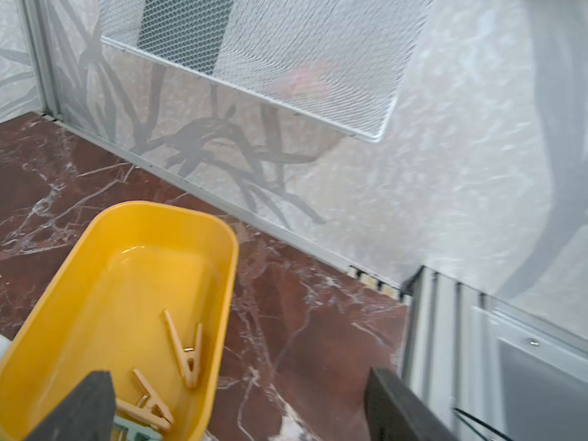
> What's the z-distance of the yellow tray at (122, 259) from the camera? [centimetres] Round it.
39cm.
> What's the z-distance of point (558, 358) from the camera? [centimetres] Round it.
47cm.
> What's the z-distance of point (20, 165) from the camera? [centimetres] Round it.
46cm.
